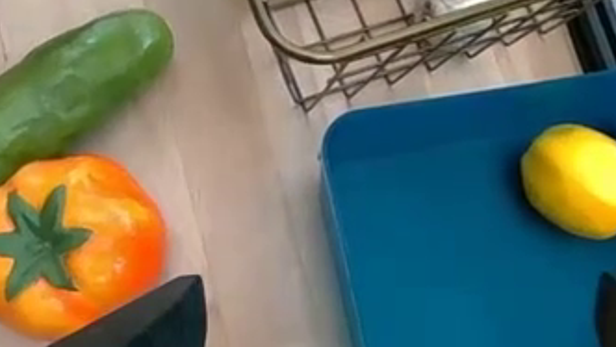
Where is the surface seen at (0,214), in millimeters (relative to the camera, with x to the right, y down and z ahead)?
(-123, 17, 248)

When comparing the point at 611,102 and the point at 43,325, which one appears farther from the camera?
the point at 611,102

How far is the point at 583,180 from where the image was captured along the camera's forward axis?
0.291 meters

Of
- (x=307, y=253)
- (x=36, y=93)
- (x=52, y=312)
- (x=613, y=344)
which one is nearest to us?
(x=613, y=344)

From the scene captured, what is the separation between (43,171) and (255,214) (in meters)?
0.105

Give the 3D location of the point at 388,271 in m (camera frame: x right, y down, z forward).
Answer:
(0.043, 0.052, 0.316)

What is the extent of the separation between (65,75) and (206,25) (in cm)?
8.7

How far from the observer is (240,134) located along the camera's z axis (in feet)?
1.074

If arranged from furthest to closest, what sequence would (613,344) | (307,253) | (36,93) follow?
(307,253), (36,93), (613,344)

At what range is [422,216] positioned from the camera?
1.065 feet

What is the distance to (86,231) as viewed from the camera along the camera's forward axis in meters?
0.247

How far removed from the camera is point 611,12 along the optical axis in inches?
13.78

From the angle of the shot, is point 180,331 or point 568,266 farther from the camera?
point 568,266

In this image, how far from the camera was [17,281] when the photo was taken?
0.238 meters

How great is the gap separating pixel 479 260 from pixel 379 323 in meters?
0.065

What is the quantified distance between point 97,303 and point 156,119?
0.112m

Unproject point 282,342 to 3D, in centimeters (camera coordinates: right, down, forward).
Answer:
(-1.2, 8.5, 30.1)

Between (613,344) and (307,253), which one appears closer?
(613,344)

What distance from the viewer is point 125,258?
251 millimetres

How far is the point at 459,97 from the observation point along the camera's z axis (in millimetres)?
275

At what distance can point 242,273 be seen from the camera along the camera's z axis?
0.308 m

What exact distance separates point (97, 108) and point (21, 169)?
0.158 ft

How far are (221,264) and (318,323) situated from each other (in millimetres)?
58
